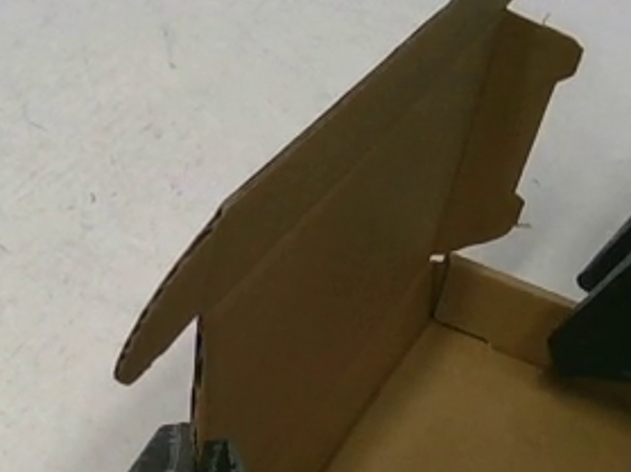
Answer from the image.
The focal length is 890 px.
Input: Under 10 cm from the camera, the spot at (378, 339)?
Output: no
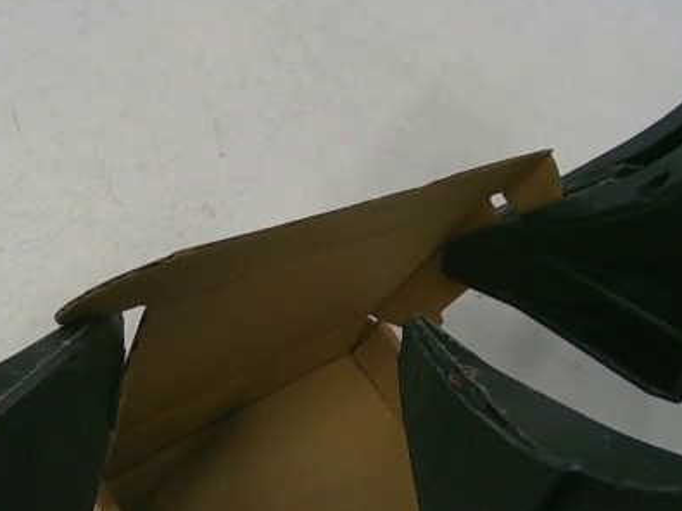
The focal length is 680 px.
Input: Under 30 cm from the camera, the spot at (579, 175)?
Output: yes
